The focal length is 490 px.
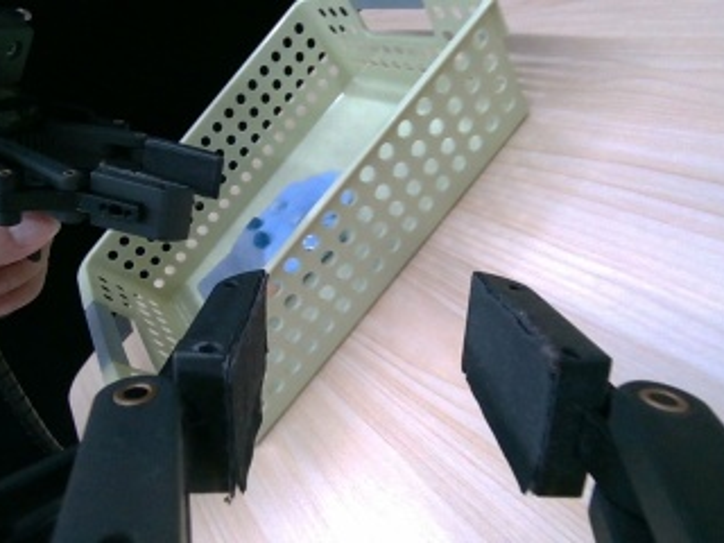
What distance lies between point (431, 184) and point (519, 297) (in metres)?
0.197

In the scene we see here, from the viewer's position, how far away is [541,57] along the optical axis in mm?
327

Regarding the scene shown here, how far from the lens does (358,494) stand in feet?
0.793

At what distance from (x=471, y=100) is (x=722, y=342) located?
160 millimetres

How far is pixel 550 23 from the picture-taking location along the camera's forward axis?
33.9 cm

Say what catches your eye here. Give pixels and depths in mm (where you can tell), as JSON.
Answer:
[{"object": "basket", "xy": [406, 125], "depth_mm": 258}, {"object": "glove", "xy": [292, 209]}]

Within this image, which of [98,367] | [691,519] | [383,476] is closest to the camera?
[691,519]

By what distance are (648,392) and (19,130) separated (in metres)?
0.258

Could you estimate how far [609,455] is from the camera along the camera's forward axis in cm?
7.0

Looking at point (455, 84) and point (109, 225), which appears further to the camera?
point (455, 84)

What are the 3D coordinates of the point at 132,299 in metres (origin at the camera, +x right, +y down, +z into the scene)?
(-0.183, 0.023, 0.376)

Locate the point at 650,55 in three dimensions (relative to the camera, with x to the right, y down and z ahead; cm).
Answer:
(15.6, -11.8, 28.1)

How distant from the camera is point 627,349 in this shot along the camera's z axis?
211 mm

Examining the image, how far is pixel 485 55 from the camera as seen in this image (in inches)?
10.34

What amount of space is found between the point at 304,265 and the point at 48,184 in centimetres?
11.9

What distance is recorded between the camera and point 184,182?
25.3cm

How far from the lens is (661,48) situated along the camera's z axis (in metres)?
0.279

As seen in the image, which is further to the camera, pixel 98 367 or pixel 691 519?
pixel 98 367
